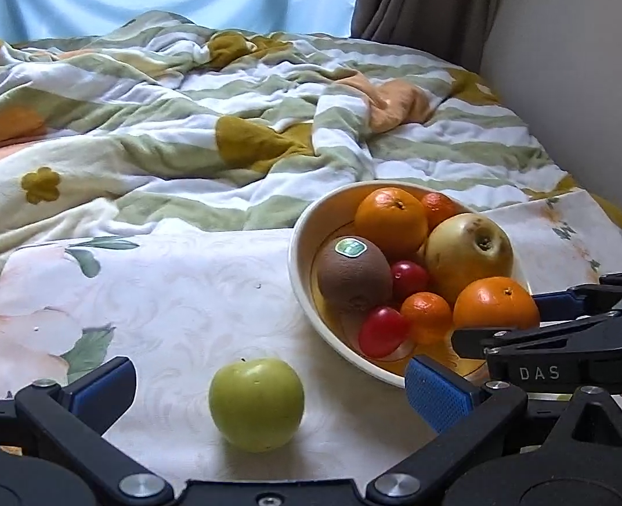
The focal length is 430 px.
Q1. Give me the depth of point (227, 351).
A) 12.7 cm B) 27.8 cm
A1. B)

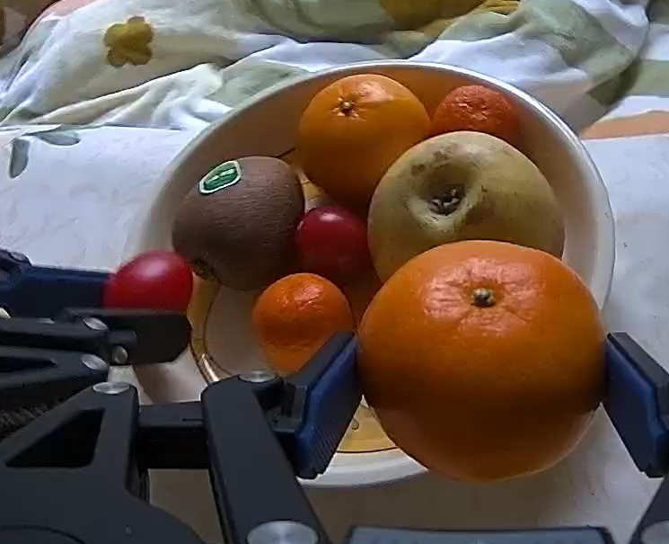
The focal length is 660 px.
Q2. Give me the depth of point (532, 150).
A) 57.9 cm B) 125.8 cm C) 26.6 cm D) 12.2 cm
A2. C)

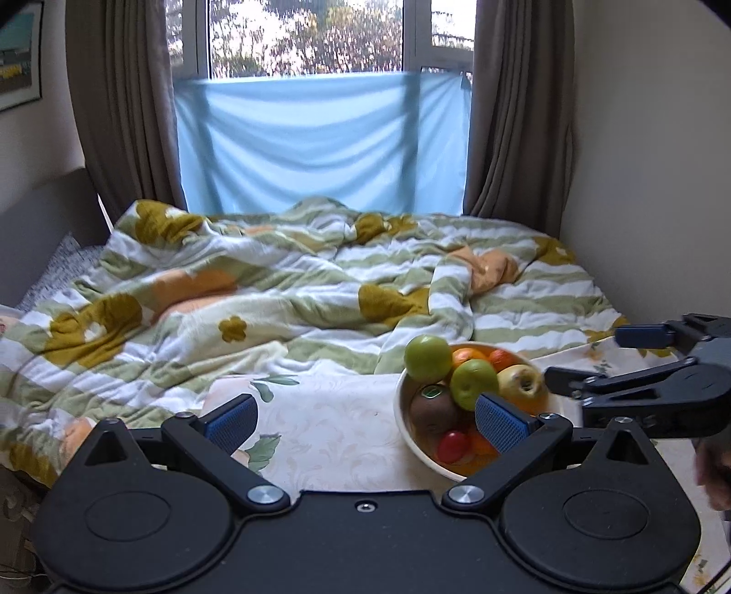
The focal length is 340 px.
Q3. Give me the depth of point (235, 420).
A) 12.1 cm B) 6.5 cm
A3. A)

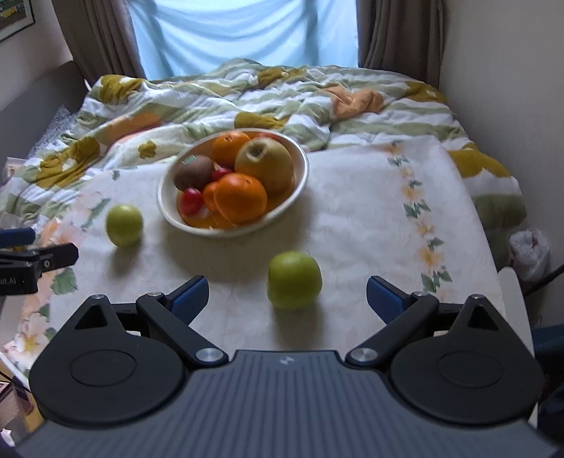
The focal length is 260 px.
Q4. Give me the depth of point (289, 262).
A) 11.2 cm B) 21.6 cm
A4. B)

